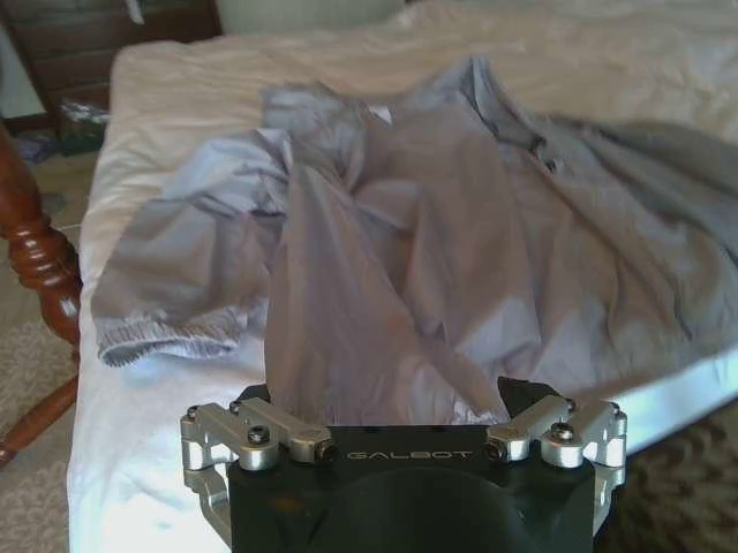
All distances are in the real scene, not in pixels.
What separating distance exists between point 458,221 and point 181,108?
0.702 metres

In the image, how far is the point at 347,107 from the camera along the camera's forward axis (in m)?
0.627

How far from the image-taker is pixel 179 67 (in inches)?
51.26

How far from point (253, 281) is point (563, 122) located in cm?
51.5

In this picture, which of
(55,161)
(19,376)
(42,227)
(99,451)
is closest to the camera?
(99,451)

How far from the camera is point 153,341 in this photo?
0.333m

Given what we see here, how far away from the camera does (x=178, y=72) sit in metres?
1.266

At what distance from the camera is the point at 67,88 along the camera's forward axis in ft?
9.064

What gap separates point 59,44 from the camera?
103.88 inches

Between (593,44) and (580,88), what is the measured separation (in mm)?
274

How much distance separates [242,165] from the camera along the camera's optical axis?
1.693ft

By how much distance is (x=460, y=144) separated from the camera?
663 millimetres

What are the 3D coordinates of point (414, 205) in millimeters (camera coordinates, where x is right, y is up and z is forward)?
(48, 86, 506)

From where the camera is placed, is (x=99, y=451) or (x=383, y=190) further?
(x=383, y=190)

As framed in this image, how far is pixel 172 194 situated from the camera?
0.519 metres

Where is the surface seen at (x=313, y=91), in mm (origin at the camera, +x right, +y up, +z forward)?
(-85, 281, 666)

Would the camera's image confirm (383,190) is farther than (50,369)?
No

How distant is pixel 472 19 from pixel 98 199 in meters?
1.333

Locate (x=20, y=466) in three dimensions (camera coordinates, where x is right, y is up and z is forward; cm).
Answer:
(-80.4, -42.1, 103.1)

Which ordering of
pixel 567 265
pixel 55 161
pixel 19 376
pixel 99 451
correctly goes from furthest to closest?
pixel 55 161 > pixel 19 376 > pixel 567 265 > pixel 99 451

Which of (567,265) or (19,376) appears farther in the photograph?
(19,376)

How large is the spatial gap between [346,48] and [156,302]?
4.078 feet

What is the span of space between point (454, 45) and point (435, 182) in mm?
906
